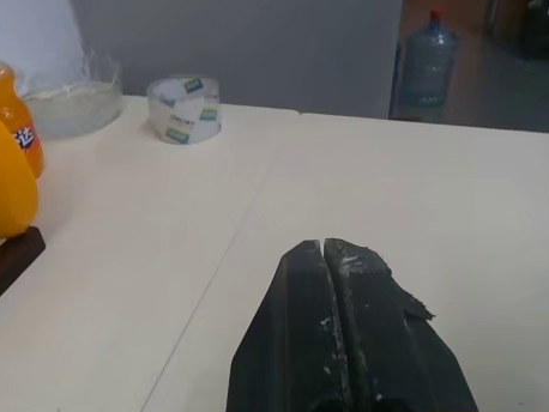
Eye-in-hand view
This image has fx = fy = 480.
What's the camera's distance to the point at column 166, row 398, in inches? 12.5
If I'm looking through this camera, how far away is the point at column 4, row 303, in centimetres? 39.3
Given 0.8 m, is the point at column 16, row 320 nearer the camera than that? Yes.
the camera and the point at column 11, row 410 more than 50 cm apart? No.
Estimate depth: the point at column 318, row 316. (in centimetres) 6.8
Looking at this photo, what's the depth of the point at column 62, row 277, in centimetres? 42.0
